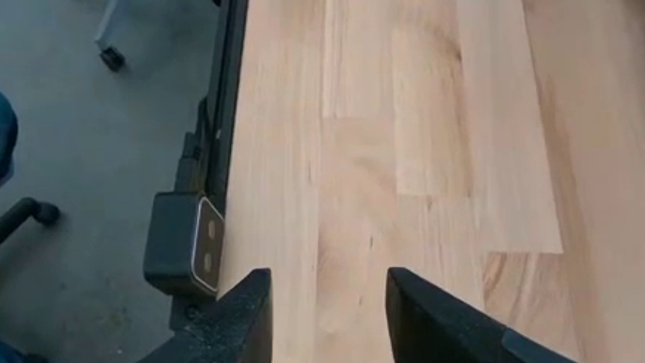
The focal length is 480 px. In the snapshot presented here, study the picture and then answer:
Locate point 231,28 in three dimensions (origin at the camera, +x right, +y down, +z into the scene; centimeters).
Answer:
(-6.6, -10.9, 34.2)

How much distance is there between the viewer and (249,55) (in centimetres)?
33.3

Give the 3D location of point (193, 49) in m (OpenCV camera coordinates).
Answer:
(-0.363, -0.368, 1.327)

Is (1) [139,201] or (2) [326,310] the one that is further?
(1) [139,201]

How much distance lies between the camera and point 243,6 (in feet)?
1.152

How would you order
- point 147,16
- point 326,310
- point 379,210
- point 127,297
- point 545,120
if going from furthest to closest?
point 147,16 > point 127,297 > point 545,120 > point 379,210 > point 326,310

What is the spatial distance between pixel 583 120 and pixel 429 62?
4.01 inches

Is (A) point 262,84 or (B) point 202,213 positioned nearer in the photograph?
(B) point 202,213

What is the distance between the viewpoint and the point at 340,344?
0.253m

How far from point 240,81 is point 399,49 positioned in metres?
0.110

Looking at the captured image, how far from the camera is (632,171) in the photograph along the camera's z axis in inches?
11.58

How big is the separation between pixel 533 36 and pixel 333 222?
0.191 m

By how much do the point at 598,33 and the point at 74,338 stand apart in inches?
42.86

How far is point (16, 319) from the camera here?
3.349 feet

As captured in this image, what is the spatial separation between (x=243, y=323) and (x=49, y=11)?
165.7cm

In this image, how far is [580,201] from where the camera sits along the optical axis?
0.287 meters

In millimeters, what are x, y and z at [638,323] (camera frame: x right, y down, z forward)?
(166, 75, 258)

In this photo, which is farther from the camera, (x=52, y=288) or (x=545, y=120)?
(x=52, y=288)

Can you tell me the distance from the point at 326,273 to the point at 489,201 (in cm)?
10.6

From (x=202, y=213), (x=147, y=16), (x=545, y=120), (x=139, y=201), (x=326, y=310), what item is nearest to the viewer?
(x=202, y=213)

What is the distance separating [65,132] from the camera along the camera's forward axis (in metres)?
1.228

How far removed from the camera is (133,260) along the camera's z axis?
3.536 feet

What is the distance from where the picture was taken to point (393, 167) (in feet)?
0.973
